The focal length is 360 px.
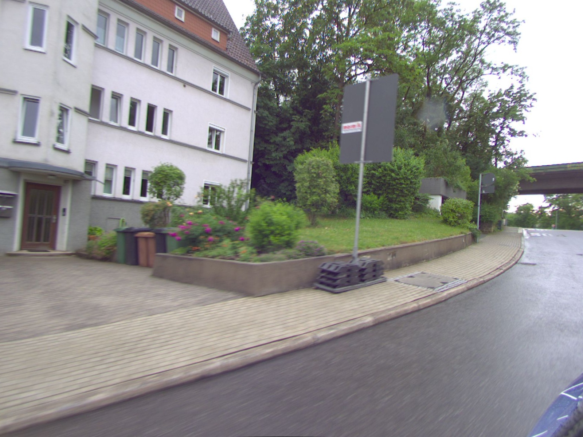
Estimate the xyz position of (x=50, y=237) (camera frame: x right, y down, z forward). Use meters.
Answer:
(-8.29, 0.65, 12.27)

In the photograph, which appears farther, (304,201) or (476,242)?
(476,242)

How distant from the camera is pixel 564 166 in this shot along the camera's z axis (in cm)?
5188

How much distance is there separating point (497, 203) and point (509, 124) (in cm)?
1487

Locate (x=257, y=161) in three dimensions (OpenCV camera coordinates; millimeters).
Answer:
(-2527, -4020, 26382)

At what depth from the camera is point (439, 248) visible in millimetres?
11410

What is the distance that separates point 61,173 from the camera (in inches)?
444

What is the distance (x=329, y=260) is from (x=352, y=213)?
10.4 meters

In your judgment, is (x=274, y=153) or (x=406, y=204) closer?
(x=406, y=204)

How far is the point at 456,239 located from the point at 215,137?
41.8ft

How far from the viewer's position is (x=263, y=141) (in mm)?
22613

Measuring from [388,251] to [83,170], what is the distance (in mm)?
12198

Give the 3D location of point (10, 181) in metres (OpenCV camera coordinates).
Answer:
(-8.74, -1.12, 11.02)

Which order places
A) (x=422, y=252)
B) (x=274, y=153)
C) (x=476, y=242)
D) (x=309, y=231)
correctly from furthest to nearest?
(x=274, y=153) > (x=476, y=242) > (x=309, y=231) > (x=422, y=252)

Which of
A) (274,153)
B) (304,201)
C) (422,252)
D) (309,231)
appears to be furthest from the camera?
(274,153)

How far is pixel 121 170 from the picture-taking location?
15251 mm

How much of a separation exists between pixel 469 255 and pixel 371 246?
515cm

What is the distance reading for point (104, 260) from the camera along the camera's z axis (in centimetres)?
1091

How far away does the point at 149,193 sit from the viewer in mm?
13277

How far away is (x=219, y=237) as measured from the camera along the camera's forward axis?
7.99 m

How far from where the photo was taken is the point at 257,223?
7533 millimetres

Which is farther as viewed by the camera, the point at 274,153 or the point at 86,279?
the point at 274,153

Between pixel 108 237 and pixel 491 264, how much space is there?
11.4 meters
